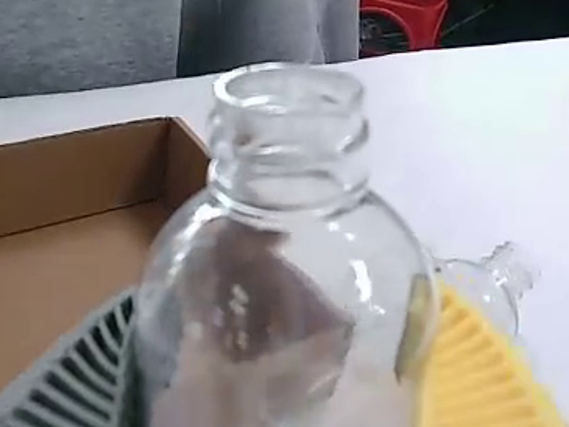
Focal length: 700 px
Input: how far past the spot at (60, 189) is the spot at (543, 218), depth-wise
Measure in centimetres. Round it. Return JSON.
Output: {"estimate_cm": 7}
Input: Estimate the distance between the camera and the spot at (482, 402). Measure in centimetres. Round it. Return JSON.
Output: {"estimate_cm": 10}
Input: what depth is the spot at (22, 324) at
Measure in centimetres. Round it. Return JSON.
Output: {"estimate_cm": 34}
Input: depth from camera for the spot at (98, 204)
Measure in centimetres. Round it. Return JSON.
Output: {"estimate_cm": 40}
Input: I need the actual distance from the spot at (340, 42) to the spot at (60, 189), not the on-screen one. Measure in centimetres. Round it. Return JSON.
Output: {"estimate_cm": 34}
